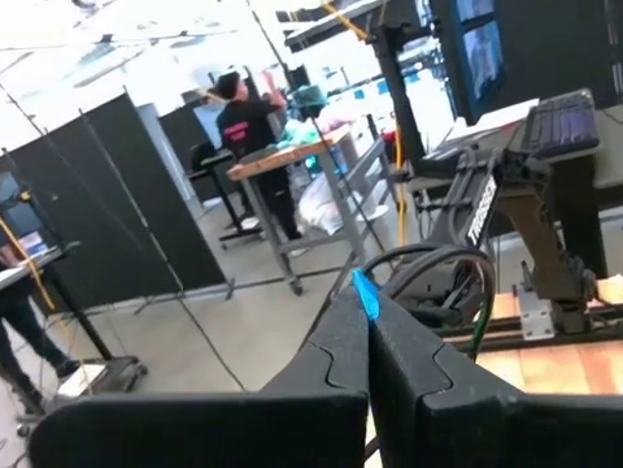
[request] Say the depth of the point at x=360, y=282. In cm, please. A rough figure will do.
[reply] 11 cm
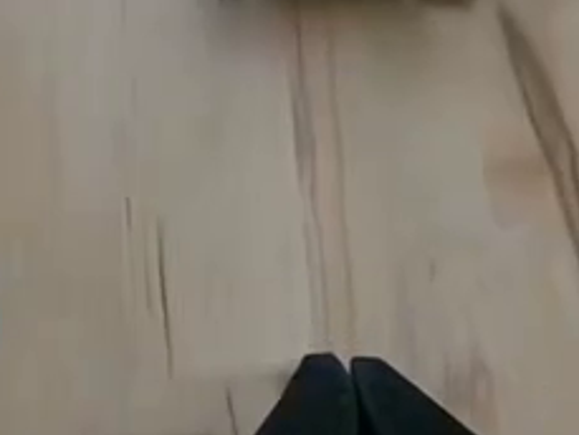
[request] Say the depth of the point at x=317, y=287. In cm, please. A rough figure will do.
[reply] 19 cm
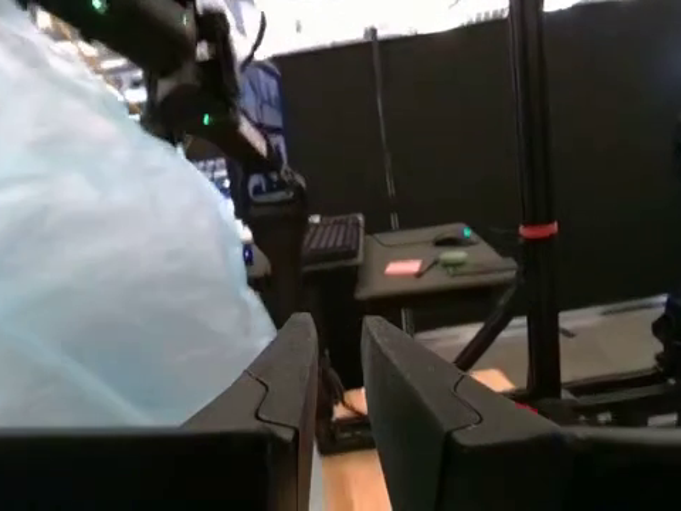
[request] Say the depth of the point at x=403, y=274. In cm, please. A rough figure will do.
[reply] 107 cm
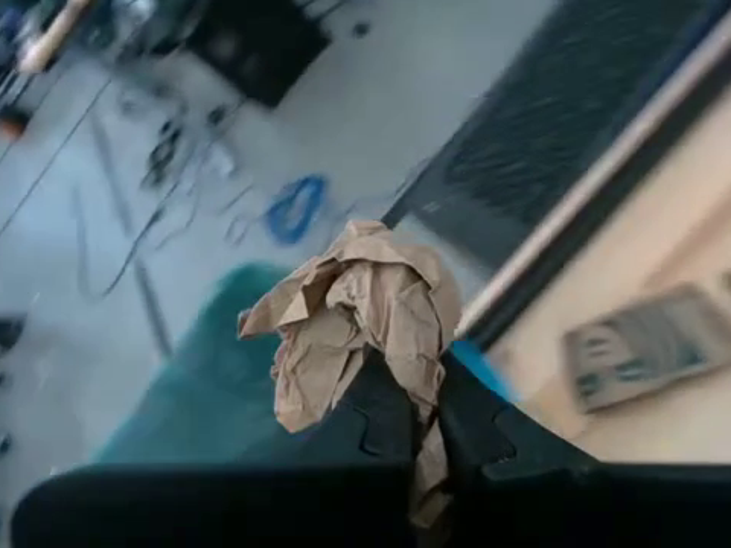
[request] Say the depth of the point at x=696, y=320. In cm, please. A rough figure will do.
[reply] 31 cm
